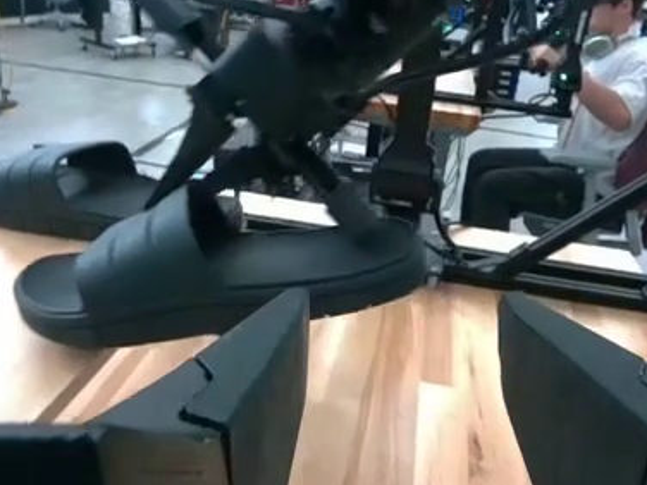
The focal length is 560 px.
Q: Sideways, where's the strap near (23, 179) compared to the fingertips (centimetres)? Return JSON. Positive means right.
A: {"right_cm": -27.1}
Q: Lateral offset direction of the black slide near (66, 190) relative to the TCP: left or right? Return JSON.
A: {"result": "left"}
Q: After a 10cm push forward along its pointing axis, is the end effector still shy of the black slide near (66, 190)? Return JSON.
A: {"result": true}
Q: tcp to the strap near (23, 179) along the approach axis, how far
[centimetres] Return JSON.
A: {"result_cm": 31.2}
